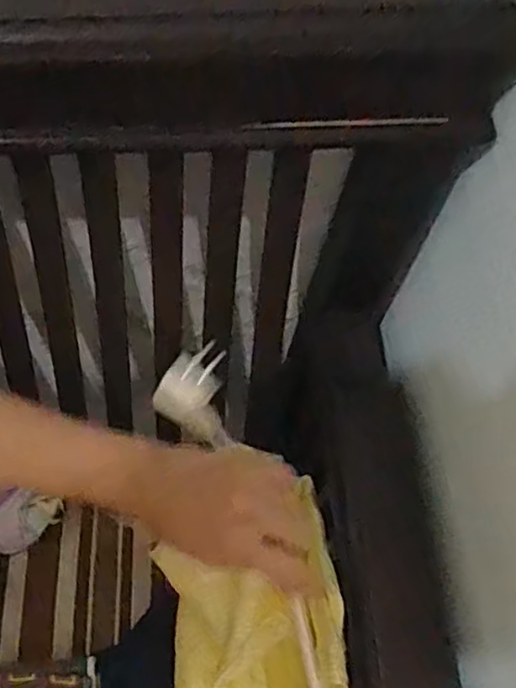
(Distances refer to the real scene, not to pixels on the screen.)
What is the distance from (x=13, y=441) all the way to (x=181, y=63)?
8.95 inches

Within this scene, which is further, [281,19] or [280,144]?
[280,144]

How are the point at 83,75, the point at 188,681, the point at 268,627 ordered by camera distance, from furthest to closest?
the point at 188,681 → the point at 268,627 → the point at 83,75

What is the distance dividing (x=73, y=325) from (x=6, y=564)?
9.79 inches

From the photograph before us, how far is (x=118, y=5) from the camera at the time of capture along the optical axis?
0.375m

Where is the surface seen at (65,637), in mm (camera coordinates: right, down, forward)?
(-181, 273, 550)

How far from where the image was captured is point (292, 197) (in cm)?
47.8

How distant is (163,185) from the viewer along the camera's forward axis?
448 mm

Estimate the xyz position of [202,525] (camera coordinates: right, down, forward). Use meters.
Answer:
(-0.032, 0.101, 0.349)

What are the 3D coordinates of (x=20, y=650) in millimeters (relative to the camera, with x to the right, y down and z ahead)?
(-221, 284, 539)

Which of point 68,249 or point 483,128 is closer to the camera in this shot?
point 483,128

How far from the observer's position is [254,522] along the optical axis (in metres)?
0.350

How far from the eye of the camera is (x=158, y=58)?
383mm

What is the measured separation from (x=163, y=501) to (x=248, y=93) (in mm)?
239

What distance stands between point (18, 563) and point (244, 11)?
1.626ft

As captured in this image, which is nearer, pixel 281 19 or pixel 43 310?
pixel 281 19

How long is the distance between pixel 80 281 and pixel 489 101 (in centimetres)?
31.2

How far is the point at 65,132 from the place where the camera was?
40.6cm

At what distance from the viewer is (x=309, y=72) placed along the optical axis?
15.95 inches

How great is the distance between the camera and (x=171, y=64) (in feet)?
1.269

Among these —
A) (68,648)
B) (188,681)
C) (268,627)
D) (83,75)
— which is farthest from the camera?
(68,648)

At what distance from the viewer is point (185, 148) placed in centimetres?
43.3

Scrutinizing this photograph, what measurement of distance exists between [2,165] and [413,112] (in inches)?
10.03
